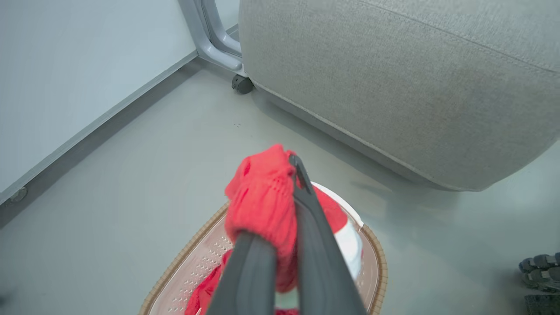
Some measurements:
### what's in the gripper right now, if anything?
a red knit fabric item

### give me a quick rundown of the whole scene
A dark gripper is over an oval basket on a pale grey floor, with red and white fabric items in and above it. A grey upholstered piece of furniture sits behind it, and a white panel on a metal frame with casters is at the left.

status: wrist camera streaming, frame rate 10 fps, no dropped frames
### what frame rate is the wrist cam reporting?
The wrist camera is reporting 10 fps.

### Estimate how far from the lens the spot at pixel 303,41 is. Answer in millimeters. Answer in a sentence.
The z-distance from the camera to the spot at pixel 303,41 is 348 mm.

### What's the range from the camera to the basket at 376,258 in millimeters? Answer in a sentence.
The basket at 376,258 lies at roughly 282 mm from the camera.

### When you look at this picture and think about how far things are from the camera, which would you say is nearer, the red clothing at 262,192 or the spot at pixel 250,91? Answer in a sentence.
From the camera's viewpoint, the closer of the red clothing at 262,192 and the spot at pixel 250,91 is the red clothing at 262,192.

### Can you tell if the spot at pixel 263,113 is closer to the camera than the spot at pixel 66,40? Return a boolean.
false

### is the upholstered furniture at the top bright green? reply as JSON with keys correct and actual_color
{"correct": false, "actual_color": "grey"}

